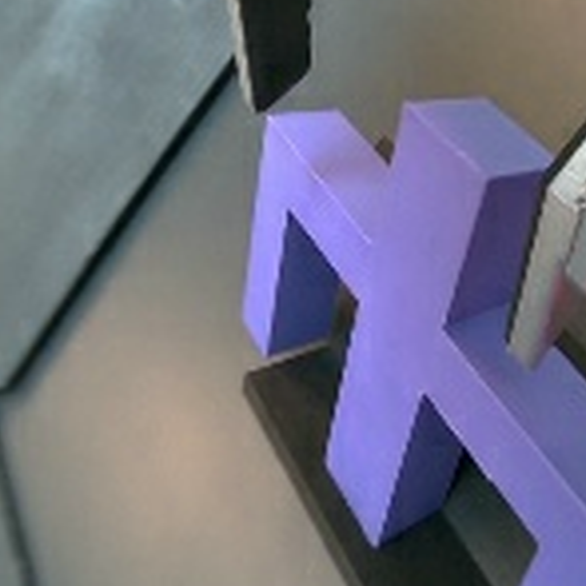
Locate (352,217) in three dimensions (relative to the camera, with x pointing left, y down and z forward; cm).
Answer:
(-1.8, -1.7, 18.3)

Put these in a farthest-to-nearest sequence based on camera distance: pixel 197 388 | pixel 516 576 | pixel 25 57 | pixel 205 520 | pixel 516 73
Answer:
pixel 25 57 > pixel 197 388 > pixel 205 520 > pixel 516 73 > pixel 516 576

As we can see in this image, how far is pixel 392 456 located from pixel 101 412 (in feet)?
0.643

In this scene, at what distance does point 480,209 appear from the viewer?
0.462ft

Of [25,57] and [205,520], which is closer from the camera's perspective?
[205,520]

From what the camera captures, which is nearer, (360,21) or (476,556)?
(476,556)

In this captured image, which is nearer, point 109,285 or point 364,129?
point 364,129

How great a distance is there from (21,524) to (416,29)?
0.275 m

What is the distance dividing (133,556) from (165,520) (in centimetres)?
2.1

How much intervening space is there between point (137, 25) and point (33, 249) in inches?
4.23

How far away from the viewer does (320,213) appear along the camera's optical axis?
7.70 inches

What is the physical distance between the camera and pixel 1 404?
0.378m

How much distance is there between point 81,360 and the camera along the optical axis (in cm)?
35.0

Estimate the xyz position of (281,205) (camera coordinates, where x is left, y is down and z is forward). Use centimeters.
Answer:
(0.4, -2.2, 21.5)

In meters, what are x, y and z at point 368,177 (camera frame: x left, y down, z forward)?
(-0.025, -0.028, 0.202)

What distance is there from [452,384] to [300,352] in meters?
0.122

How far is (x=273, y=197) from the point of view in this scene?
22.0 centimetres

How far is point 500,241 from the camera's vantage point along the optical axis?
15.2 centimetres

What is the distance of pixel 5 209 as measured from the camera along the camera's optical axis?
0.356 m

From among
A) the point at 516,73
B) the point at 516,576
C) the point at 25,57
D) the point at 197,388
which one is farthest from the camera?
the point at 25,57

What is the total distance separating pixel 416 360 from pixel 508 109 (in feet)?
0.403

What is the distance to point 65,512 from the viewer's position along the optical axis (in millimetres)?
322

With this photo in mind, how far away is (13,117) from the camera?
1.152 feet
